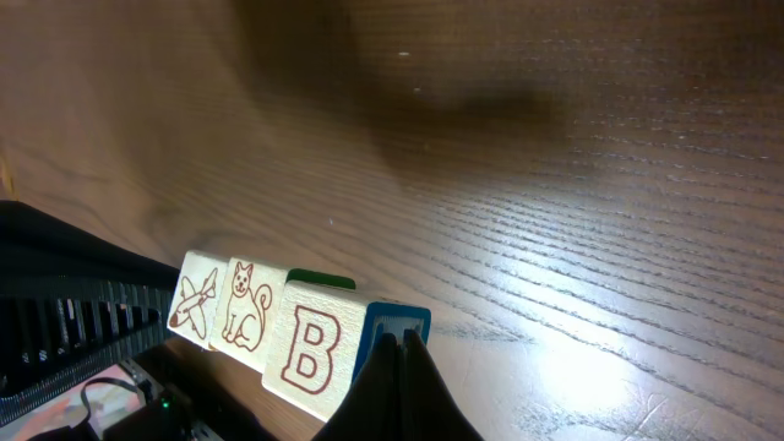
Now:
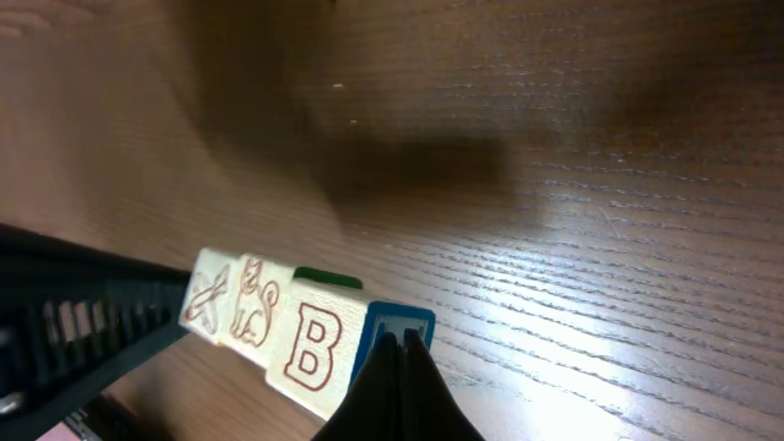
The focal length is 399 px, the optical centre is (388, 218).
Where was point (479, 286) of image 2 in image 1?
[528, 249]
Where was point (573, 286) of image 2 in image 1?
[621, 253]
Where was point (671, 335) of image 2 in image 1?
[713, 302]
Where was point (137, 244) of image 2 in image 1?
[188, 199]
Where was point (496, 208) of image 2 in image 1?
[553, 178]
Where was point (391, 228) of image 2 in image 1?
[446, 192]
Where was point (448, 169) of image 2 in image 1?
[508, 139]
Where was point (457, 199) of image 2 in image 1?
[514, 167]
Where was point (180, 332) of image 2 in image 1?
moved
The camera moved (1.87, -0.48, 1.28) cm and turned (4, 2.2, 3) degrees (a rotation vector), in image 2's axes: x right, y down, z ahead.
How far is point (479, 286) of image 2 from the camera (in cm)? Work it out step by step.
In image 1: (528, 249)
Lens distortion: small
Without the rotation = (528, 249) rotated by (-4, -2.2, -3) degrees = (514, 270)
Disparity in x = 514 - 479 = 35 px
Pixels from centre = 514 - 388 = 126 px
Depth = (focal length * move right - pixels from centre * move ahead) / disparity = (399 * 1.87 - 126 * 1.28) / 35 = (746.13 - 161.28) / 35 = 584.85 / 35 = 16.7 cm
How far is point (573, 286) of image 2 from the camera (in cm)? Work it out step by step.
In image 1: (621, 253)
Lens distortion: small
Without the rotation = (621, 253) rotated by (-4, -2.2, -3) degrees = (605, 268)
Disparity in x = 605 - 573 = 32 px
Pixels from centre = 605 - 388 = 217 px
Depth = (focal length * move right - pixels from centre * move ahead) / disparity = (399 * 1.87 - 217 * 1.28) / 32 = (746.13 - 277.76) / 32 = 468.37 / 32 = 14.6 cm
